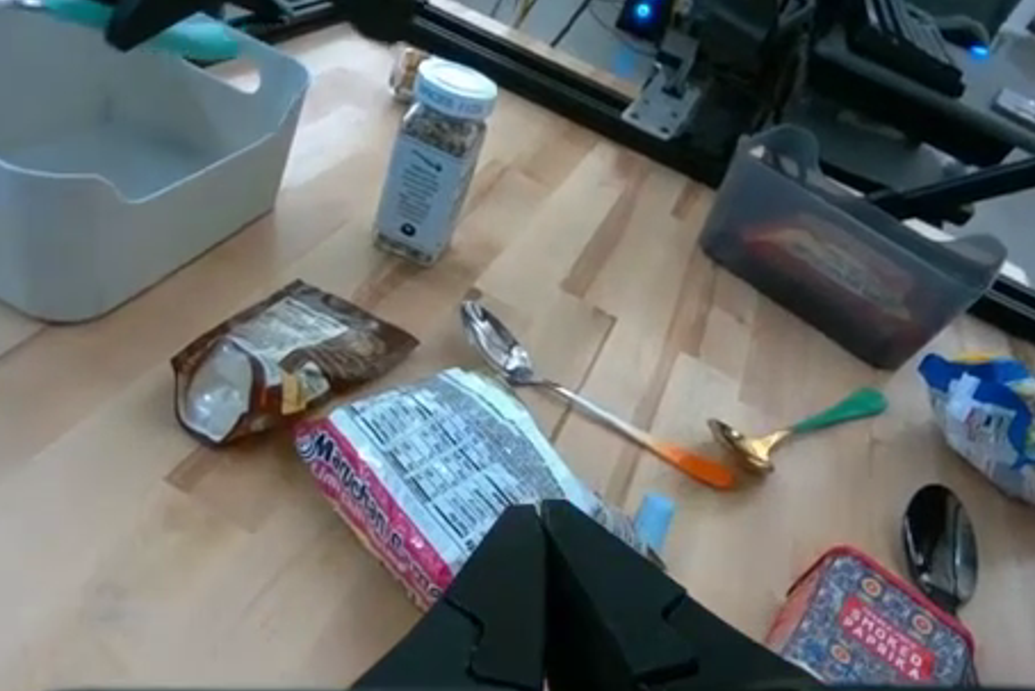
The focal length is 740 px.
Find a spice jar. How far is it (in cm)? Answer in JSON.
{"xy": [443, 126], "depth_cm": 39.4}
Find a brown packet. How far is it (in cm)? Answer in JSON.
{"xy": [302, 347], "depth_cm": 35.0}
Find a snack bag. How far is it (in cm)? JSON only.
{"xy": [1015, 434], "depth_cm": 41.0}
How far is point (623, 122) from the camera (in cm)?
67.8
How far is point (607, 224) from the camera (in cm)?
56.2
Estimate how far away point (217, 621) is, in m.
0.259
